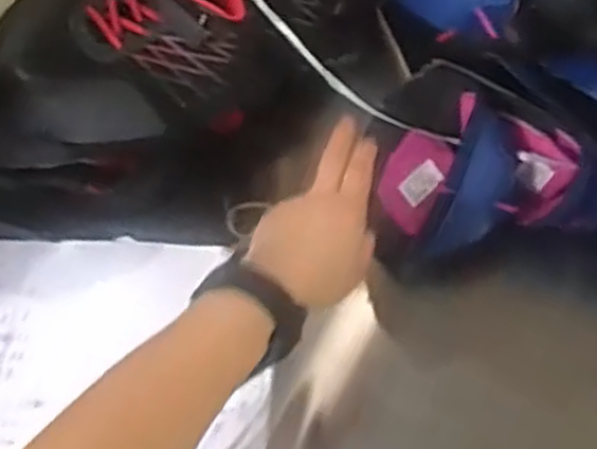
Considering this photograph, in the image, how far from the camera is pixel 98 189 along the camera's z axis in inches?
25.12

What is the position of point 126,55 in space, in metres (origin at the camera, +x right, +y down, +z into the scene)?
(-0.125, -0.125, 0.626)

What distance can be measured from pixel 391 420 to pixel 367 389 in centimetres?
4.5

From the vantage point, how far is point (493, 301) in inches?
35.69

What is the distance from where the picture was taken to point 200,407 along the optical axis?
43.8 cm

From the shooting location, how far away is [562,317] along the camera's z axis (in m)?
0.860

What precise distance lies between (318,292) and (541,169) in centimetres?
24.7

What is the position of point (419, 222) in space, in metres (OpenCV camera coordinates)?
(0.097, -0.001, 0.654)

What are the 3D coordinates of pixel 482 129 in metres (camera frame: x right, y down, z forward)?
(0.141, -0.072, 0.620)

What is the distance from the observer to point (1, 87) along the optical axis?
0.654 meters

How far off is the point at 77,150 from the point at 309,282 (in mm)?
225

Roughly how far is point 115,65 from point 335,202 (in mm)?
199

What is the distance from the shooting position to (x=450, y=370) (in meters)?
0.945

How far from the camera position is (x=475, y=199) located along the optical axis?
64.2 cm

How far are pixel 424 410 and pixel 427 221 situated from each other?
376 mm

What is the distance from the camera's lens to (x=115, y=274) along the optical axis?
625 mm

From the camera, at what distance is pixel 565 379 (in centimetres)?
87.4
